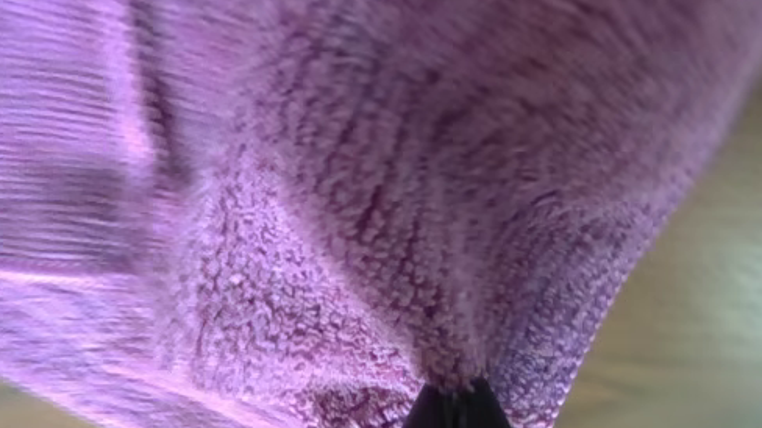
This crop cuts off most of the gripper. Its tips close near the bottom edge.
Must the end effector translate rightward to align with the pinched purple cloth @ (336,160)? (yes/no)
no
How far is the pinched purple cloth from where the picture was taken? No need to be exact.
11 centimetres
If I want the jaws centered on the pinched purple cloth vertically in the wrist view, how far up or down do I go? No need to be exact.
4 centimetres up
